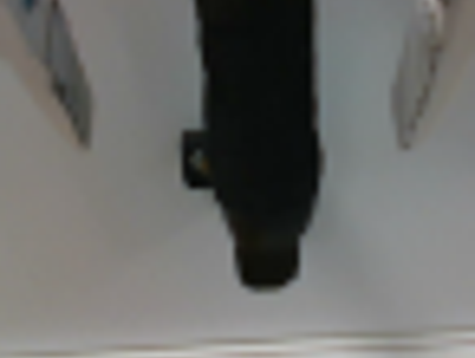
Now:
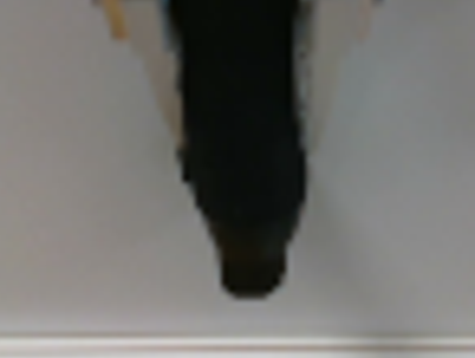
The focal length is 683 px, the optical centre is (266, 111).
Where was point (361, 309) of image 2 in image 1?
[172, 317]
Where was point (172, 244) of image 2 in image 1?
out of view
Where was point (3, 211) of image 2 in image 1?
out of view
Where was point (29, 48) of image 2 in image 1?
out of view
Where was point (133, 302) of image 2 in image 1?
out of view
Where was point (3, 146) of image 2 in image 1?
out of view
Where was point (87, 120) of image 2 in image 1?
out of view
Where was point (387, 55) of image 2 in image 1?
[152, 63]
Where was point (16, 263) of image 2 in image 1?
out of view
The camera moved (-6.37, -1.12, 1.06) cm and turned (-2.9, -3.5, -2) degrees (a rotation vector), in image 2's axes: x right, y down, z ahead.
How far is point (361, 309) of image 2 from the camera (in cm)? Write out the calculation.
Match in image 1: (172, 317)
Lens distortion: small
With the camera's turn undone = (172, 317) rotated by (2.9, 3.5, 2) degrees = (209, 276)
Shift in x = 209 - 361 = -152 px
Pixels from centre = 209 - 266 = -57 px
Depth = (focal length * move right - pixels from centre * move ahead) / shift = (683 * (-6.37) - (-57) * 1.06) / (-152) = (-4350.71 - (-60.42)) / (-152) = -4290.29 / (-152) = 28.2 cm
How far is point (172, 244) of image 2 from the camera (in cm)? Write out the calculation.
Match in image 1: out of view, so can't triangulate
Depth ≈ 27.2 cm
